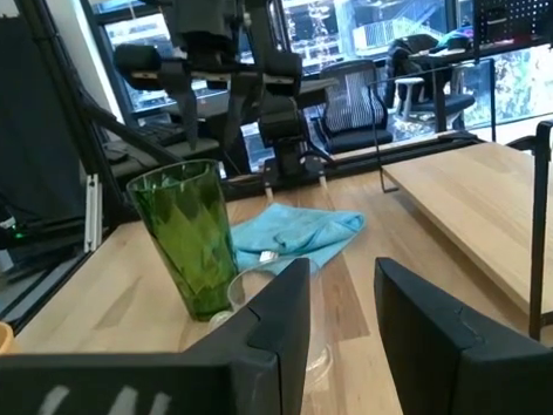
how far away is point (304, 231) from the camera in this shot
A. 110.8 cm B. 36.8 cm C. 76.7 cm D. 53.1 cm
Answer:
D
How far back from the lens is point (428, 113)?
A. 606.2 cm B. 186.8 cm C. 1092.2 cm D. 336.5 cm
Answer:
D
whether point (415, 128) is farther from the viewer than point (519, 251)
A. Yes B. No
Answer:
A
